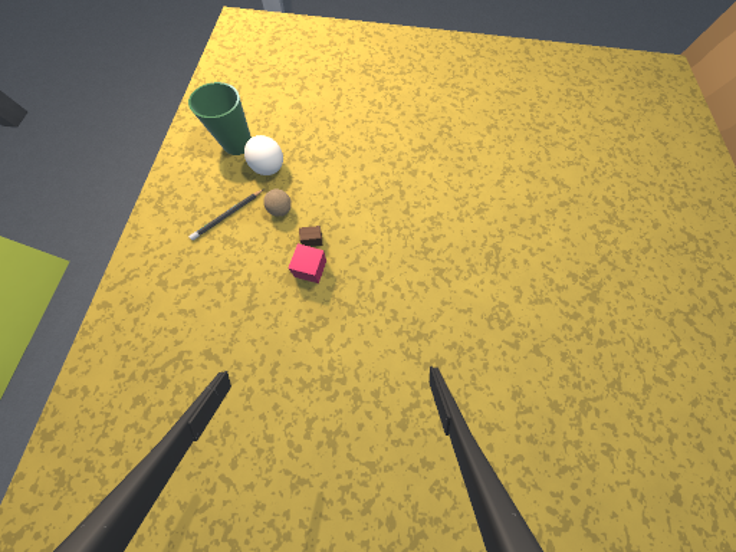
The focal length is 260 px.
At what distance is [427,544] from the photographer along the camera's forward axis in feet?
0.939

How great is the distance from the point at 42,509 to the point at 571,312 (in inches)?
26.81

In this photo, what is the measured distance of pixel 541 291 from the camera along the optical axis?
38.7 centimetres

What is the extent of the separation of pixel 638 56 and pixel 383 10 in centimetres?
223.1

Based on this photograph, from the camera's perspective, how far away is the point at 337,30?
1.840ft

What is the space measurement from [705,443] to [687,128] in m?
0.560

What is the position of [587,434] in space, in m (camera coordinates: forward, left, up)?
(0.327, -0.273, -0.198)

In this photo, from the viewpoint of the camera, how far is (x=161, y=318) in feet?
1.158

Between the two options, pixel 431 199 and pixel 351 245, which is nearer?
pixel 351 245

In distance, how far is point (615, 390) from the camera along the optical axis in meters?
0.345

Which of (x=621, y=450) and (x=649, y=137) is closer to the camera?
(x=621, y=450)

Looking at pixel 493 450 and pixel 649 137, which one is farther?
pixel 649 137

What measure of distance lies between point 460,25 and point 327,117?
240.1 centimetres

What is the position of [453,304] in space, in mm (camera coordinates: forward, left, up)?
(375, -122, -40)

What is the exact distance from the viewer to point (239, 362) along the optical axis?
0.339 metres

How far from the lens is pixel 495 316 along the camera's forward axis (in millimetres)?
371

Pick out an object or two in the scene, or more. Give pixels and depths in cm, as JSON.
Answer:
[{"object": "pencil", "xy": [224, 216], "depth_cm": 40.0}, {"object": "cup", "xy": [222, 125], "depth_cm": 38.2}, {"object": "cube", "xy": [308, 263], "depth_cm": 34.7}, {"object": "ball", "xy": [278, 203], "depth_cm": 37.7}, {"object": "block", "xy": [311, 236], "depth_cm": 37.4}]

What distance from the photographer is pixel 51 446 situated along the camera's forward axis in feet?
0.991
